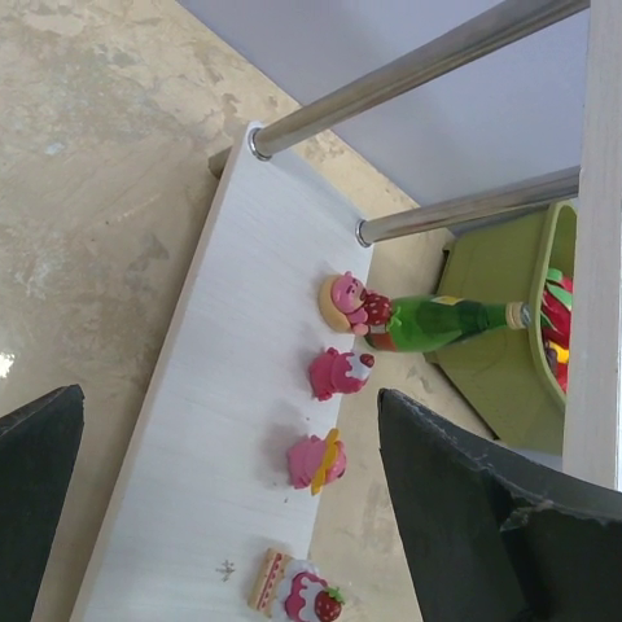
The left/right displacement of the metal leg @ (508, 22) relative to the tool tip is 0.16 m right.
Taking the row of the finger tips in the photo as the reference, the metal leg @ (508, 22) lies above it.
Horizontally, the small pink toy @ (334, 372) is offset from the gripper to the right.
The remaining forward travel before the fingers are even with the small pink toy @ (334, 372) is 0.18 m.
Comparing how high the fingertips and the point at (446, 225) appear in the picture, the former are lower.
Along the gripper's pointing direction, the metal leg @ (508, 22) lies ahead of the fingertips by 0.24 m.
